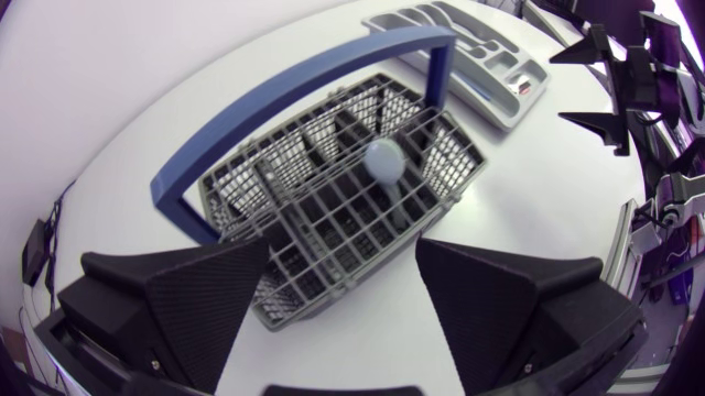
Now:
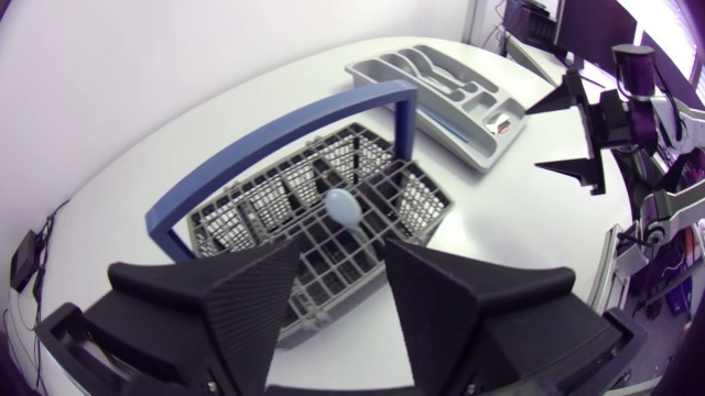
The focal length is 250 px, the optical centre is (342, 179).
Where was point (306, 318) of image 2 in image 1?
[335, 288]
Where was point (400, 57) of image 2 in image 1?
[418, 12]
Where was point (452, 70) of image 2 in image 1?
[471, 28]
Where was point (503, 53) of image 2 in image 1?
[519, 16]
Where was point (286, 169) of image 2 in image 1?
[308, 123]
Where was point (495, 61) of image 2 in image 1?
[512, 21]
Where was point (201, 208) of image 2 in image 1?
[213, 171]
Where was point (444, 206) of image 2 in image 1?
[477, 163]
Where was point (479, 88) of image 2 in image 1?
[500, 47]
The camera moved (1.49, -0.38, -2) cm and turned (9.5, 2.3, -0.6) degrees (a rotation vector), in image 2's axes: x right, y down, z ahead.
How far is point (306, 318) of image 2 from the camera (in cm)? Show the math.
In image 1: (335, 288)
Lens distortion: too large to triangulate
Depth by eye ≈ 15.6 cm
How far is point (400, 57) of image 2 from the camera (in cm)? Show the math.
In image 1: (418, 12)
Lens distortion: too large to triangulate
Depth by eye ≈ 54.1 cm
